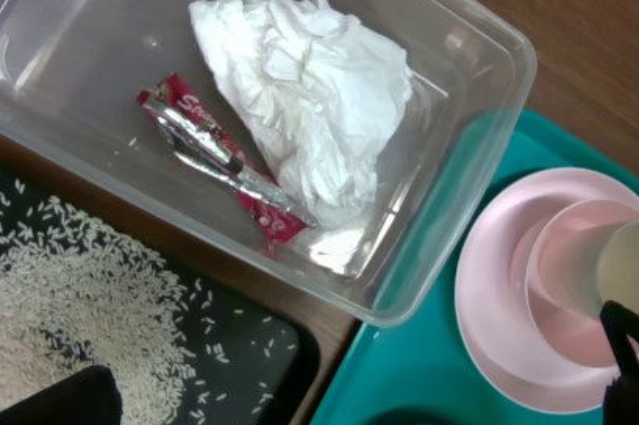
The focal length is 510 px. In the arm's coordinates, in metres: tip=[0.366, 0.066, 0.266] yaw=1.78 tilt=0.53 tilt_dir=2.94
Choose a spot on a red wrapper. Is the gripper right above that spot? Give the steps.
Red wrapper: pixel (280, 224)
Spot straight below the gripper: (288, 287)
Offset right in the picture ~ 0.000 m
Offset up in the picture ~ 0.035 m
Picture right, in the arm's axes = (cos(yaw), sin(yaw)) = (cos(1.78), sin(1.78)) = (-0.208, 0.978)
Picture up, in the arm's axes = (-sin(yaw), cos(yaw)) = (-0.978, -0.208)
Move = offset right * picture right + offset up * picture up = 0.000 * (-0.208, 0.978) + 0.035 * (-0.978, -0.208) = (-0.034, -0.007) m
New position = tip + move = (0.366, 0.066) + (-0.034, -0.007) = (0.332, 0.059) m
Distance to move = sqrt((-0.034)**2 + (-0.007)**2) = 0.035 m
Lined up (within 0.02 m)? 0.035 >= 0.02, so no
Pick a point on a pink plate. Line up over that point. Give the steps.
Pink plate: pixel (555, 386)
Spot straight below the gripper: (288, 287)
Offset right in the picture ~ 0.214 m
Offset up in the picture ~ -0.090 m
Picture right, in the arm's axes = (cos(yaw), sin(yaw)) = (cos(1.78), sin(1.78)) = (-0.208, 0.978)
Picture up, in the arm's axes = (-sin(yaw), cos(yaw)) = (-0.978, -0.208)
Move = offset right * picture right + offset up * picture up = 0.214 * (-0.208, 0.978) + (-0.090) * (-0.978, -0.208) = (0.044, 0.228) m
New position = tip + move = (0.366, 0.066) + (0.044, 0.228) = (0.410, 0.294) m
Distance to move = sqrt(0.044**2 + 0.228**2) = 0.232 m
Lined up before moving (within 0.02 m)? 0.232 >= 0.02, so no
